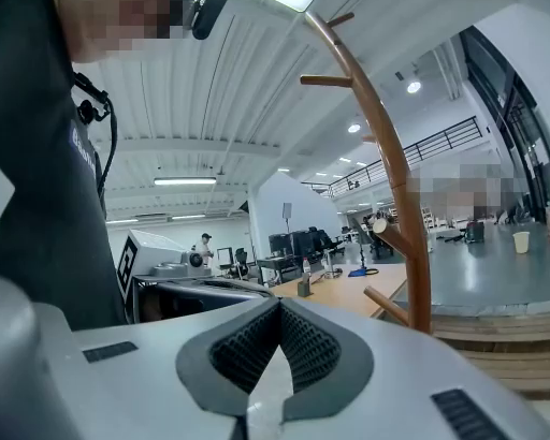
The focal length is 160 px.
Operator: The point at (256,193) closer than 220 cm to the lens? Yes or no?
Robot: No.
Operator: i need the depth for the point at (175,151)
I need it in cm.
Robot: Roughly 227.2 cm.
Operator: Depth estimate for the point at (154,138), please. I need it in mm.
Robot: Roughly 1916 mm.
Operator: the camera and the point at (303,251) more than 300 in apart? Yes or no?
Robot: No.
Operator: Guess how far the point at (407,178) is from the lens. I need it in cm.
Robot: Roughly 16.3 cm.
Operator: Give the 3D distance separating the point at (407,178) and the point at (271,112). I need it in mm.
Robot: Roughly 2282 mm.
